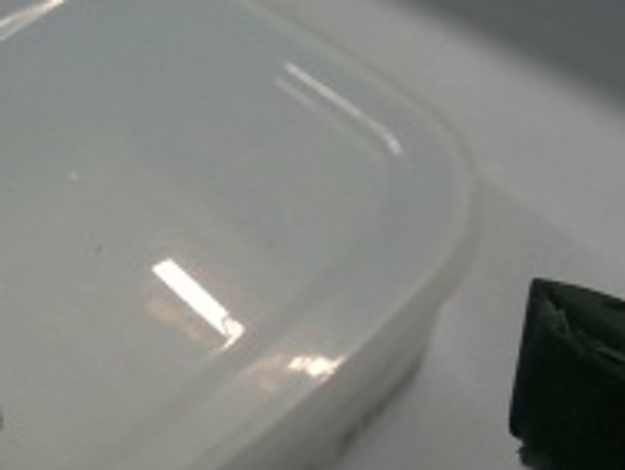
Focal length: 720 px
**Compute the depth difference, the surface at (x=74, y=44) minus the surface at (x=243, y=445). [mm] No need to be exact. Leave out the unit.**
85

**how far away is the surface at (x=610, y=31) from the camera in this shot
[mm] No need to be exact. Leave out the unit.**
243

**what's the real distance the surface at (x=243, y=445) to the surface at (x=176, y=97)
[mm] No need to be exact. Leave out the unit.**
121

**Compute the norm of the vector from the surface at (x=610, y=31) to the surface at (x=358, y=147). [mm] No need to be exact. Leave out the unit.**
88

